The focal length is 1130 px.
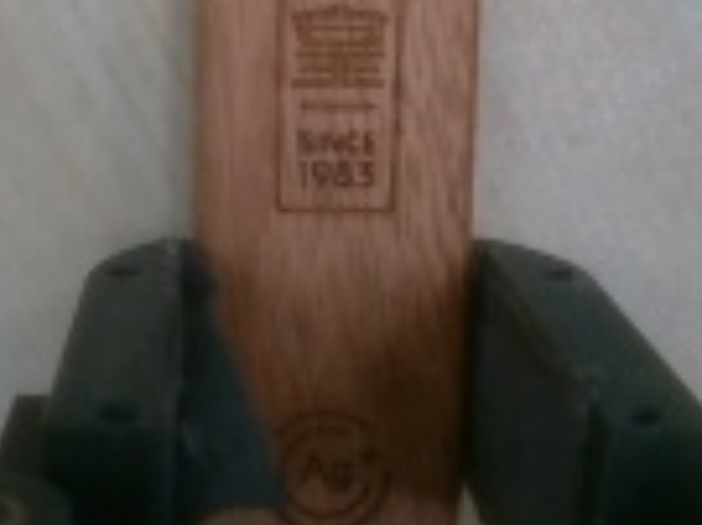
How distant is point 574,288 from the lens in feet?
0.30

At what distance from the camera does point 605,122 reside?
119mm

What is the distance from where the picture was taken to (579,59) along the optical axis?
0.386 ft

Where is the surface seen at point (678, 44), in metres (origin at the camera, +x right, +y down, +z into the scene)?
(0.033, -0.022, 0.119)

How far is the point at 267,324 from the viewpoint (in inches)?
3.64

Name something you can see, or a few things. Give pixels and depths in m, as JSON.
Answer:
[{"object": "spatula", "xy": [345, 153], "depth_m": 0.092}]

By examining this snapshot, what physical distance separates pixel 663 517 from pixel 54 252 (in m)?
0.07

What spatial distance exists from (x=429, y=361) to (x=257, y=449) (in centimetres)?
1.6

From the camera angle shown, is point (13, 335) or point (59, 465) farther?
point (13, 335)

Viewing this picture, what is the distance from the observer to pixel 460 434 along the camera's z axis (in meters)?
0.10

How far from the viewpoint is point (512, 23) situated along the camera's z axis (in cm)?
11.6

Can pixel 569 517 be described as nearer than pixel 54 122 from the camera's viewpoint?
Yes

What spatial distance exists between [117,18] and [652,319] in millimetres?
64

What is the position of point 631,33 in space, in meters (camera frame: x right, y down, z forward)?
(0.028, -0.023, 0.118)

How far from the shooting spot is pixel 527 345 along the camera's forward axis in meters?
0.09

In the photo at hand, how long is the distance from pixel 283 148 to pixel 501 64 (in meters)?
0.04

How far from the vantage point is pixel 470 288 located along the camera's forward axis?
3.77 inches
